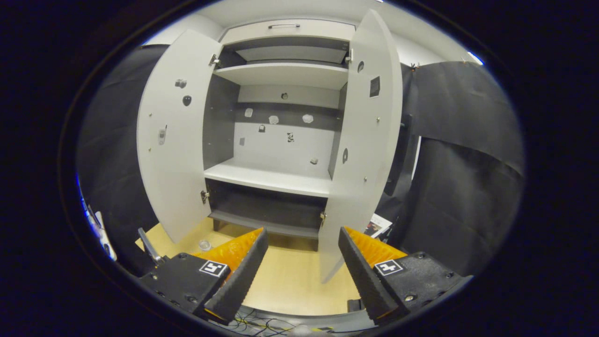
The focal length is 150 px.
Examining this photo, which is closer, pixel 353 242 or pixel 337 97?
pixel 353 242

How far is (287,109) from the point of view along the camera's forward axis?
25.70 inches

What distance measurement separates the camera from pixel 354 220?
23.5 centimetres

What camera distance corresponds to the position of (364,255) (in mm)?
90

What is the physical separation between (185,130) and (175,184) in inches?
7.34

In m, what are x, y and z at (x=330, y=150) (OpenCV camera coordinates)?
(0.149, -0.118, 0.714)

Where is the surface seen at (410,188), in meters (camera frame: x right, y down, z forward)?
(0.803, 0.137, 0.875)

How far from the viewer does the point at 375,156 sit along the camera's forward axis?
191mm

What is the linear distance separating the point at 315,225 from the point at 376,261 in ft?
1.79

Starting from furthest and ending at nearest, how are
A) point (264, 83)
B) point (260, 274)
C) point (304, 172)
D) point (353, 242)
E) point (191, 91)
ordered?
1. point (304, 172)
2. point (264, 83)
3. point (260, 274)
4. point (191, 91)
5. point (353, 242)

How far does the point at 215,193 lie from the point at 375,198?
2.110ft

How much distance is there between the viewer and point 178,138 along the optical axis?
0.32m

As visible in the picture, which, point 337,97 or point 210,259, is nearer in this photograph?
point 210,259

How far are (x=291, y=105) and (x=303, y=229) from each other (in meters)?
0.63

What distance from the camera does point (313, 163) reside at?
0.74m

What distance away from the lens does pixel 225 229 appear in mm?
647

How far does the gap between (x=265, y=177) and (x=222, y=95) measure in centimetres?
42.9

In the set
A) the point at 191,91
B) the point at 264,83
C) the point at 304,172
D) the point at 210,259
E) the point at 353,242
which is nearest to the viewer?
the point at 210,259

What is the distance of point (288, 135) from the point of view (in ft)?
2.29

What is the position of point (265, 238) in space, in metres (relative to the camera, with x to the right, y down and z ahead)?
(-0.036, 0.077, 0.138)

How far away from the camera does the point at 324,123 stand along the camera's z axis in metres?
0.67

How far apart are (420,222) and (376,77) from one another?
0.97 metres

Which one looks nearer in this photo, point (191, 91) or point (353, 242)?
point (353, 242)
